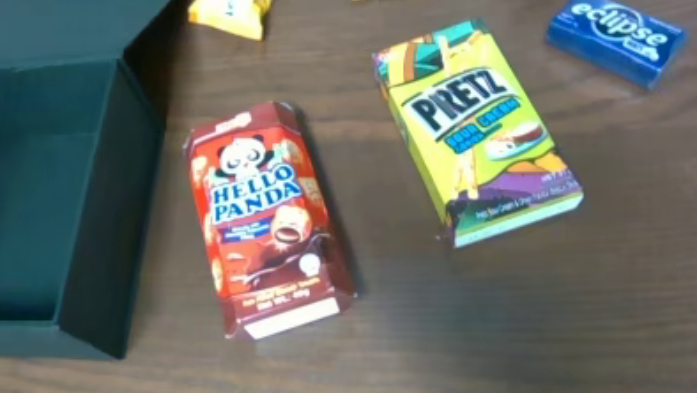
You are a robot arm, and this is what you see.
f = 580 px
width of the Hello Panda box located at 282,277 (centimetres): 8
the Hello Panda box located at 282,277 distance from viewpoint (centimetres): 33
